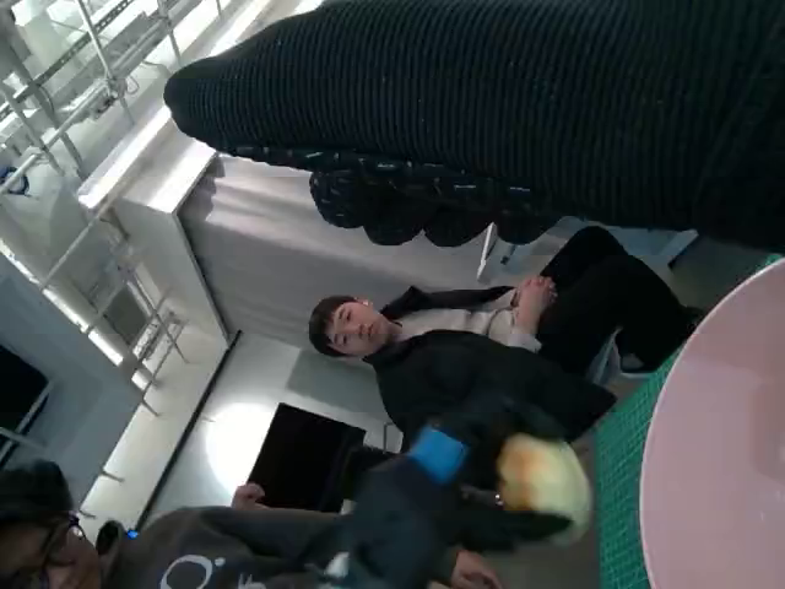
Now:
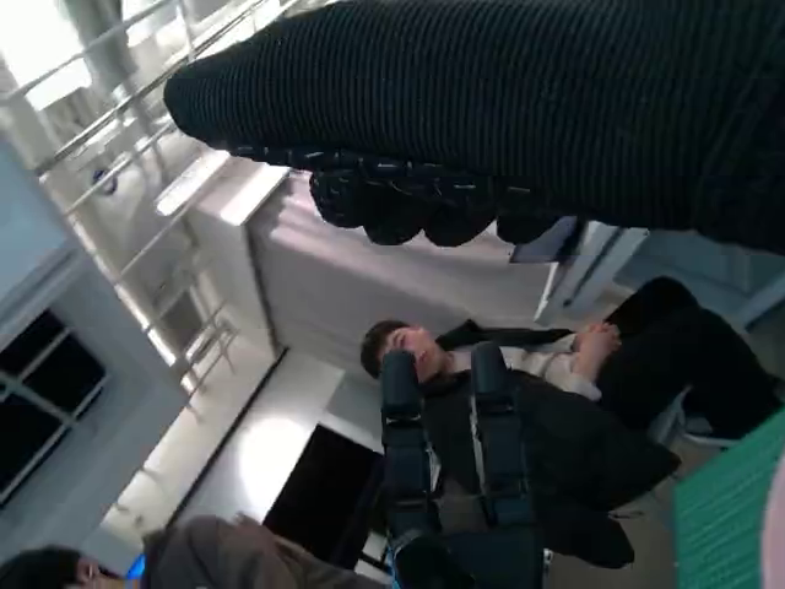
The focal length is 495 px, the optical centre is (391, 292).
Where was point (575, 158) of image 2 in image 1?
on the gripper
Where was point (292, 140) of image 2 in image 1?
on the gripper
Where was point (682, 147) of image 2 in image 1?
on the gripper
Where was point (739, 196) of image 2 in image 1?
on the gripper
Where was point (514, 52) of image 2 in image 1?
on the gripper
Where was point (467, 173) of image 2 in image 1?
on the gripper
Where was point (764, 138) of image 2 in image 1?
on the gripper
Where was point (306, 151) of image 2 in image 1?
on the gripper
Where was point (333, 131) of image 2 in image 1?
on the gripper
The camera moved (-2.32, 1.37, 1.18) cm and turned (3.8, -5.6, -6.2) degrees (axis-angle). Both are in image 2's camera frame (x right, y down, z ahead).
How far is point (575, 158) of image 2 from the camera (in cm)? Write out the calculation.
Match in image 1: it moves with the camera, so can't triangulate
Depth: about 7.4 cm
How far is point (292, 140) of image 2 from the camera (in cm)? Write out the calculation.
Match in image 1: it moves with the camera, so can't triangulate
Depth: about 9.1 cm
